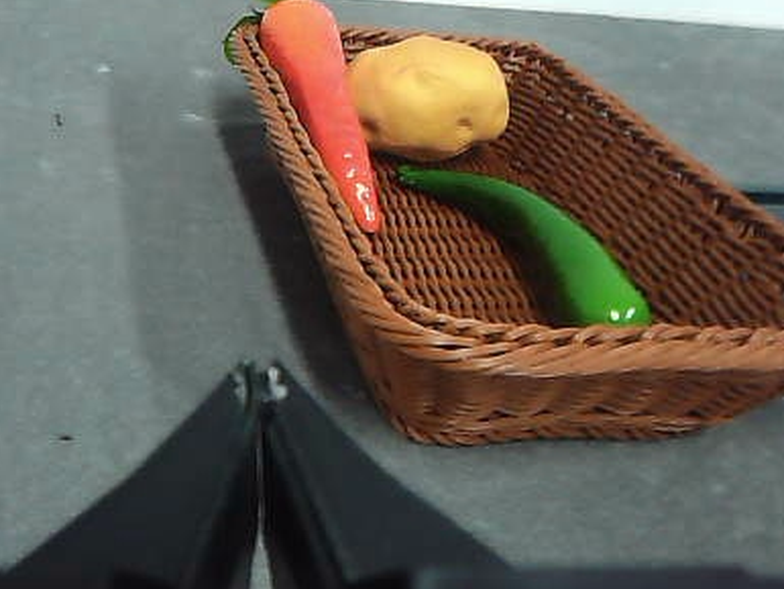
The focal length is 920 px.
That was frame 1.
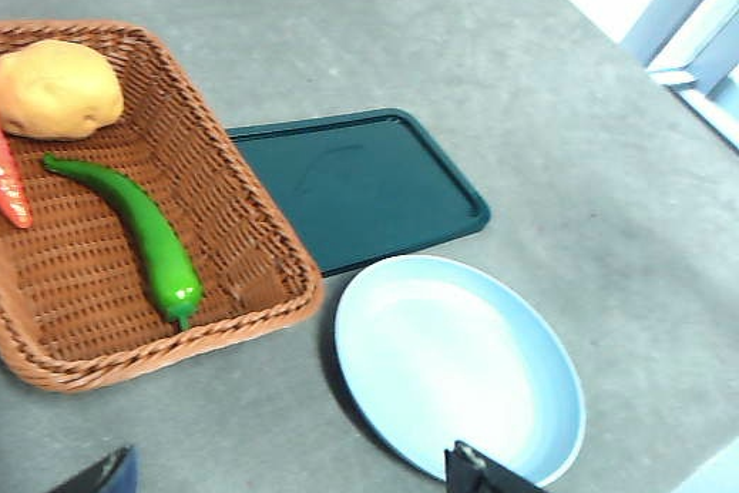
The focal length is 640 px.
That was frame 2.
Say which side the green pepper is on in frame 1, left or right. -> right
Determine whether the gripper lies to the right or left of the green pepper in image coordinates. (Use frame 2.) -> right
